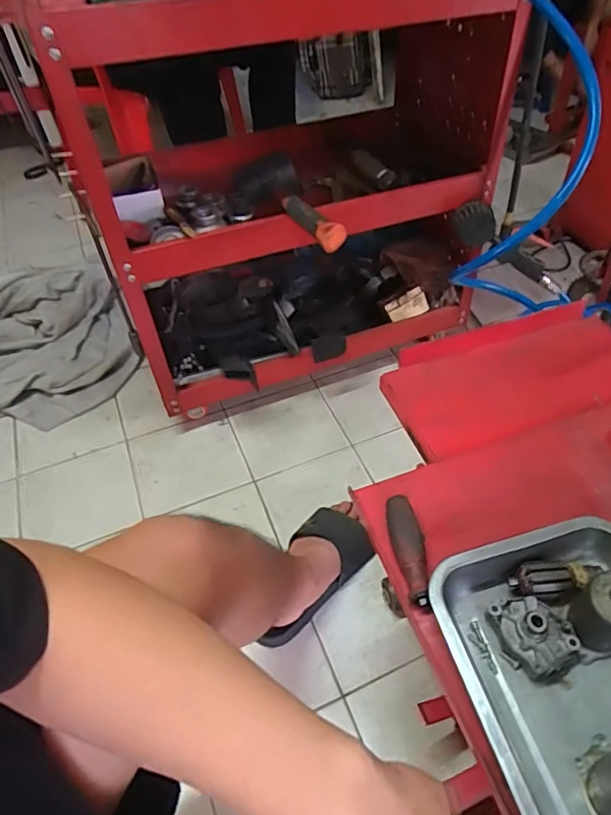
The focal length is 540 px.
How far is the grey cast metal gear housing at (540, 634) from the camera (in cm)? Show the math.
Endpoints: (515, 598), (557, 680)
True size ≈ 8.3 cm
Apparent size = √((557 - 515)² + (680 - 598)²) = 92 px
Distance = focal length × true size / apparent size = 540 × 8.3 / 92 = 48.7 cm
